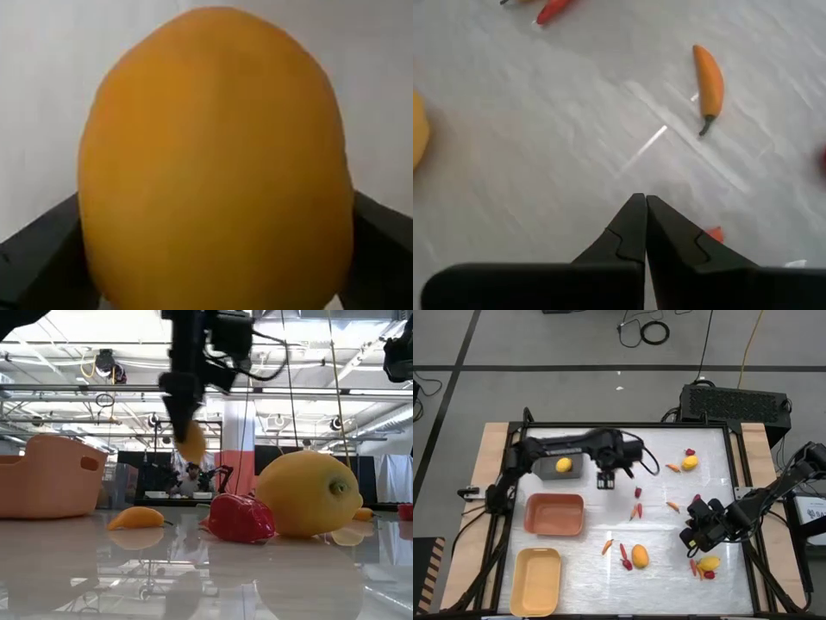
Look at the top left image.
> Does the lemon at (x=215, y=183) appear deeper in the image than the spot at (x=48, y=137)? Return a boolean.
false
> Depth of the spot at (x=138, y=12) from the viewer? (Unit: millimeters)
~222 millimeters
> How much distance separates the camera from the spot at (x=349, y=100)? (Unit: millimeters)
~224 millimeters
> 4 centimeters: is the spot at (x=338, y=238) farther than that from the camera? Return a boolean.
true
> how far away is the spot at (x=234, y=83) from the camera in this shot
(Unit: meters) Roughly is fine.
~0.08 meters
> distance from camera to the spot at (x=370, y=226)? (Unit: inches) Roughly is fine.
~3 inches
